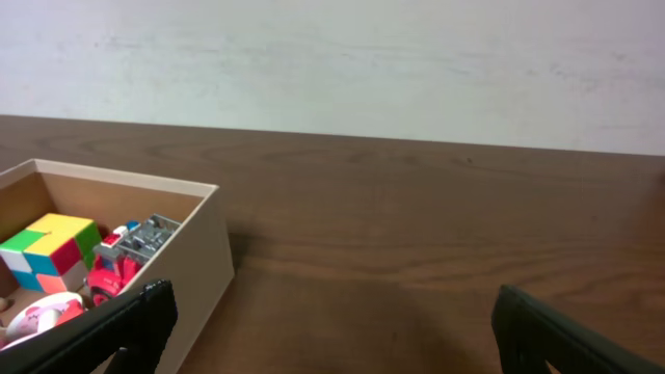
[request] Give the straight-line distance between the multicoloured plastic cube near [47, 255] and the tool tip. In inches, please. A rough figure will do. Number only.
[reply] 11
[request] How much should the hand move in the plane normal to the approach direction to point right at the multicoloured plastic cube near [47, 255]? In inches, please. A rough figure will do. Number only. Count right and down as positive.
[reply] -9, 4
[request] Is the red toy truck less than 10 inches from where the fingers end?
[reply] yes
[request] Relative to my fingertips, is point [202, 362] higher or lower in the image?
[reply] lower
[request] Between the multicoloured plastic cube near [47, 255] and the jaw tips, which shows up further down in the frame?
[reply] the jaw tips
